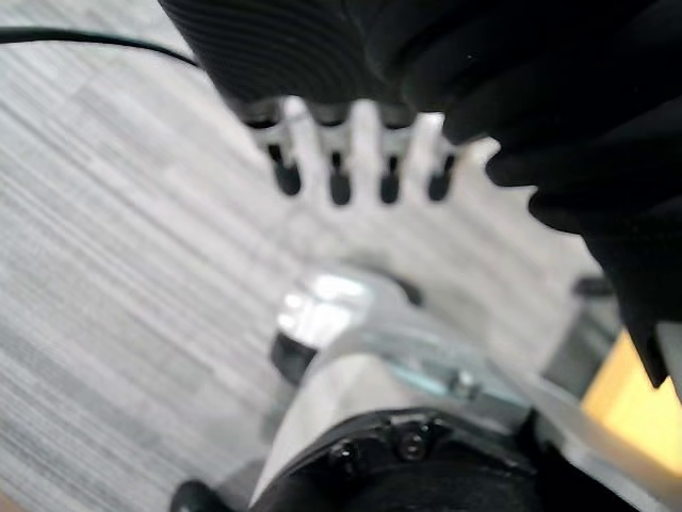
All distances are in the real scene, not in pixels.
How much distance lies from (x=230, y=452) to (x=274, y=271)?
29.5cm

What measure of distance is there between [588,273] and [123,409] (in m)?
0.823

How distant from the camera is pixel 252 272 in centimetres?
50.9

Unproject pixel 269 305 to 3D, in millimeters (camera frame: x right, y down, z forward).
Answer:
(-130, 65, 518)

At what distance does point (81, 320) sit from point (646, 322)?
0.628 m

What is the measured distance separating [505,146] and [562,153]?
10 mm

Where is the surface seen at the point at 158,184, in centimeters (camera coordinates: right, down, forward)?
(-29.6, -12.5, 49.7)

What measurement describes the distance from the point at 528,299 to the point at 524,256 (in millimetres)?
78

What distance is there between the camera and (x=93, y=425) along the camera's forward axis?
484 mm

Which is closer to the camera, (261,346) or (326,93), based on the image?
(326,93)

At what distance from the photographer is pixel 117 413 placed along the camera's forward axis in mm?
488

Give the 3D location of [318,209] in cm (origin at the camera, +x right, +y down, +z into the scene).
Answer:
(-5.2, -9.1, 52.8)

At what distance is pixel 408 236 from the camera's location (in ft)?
1.842

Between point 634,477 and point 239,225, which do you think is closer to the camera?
point 634,477

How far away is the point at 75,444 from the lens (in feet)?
1.574

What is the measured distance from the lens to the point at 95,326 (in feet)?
1.588

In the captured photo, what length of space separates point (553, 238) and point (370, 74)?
642 mm

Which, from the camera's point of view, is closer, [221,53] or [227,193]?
[221,53]

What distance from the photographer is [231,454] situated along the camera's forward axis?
0.510m

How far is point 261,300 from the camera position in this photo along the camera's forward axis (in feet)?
1.686

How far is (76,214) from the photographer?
0.484m
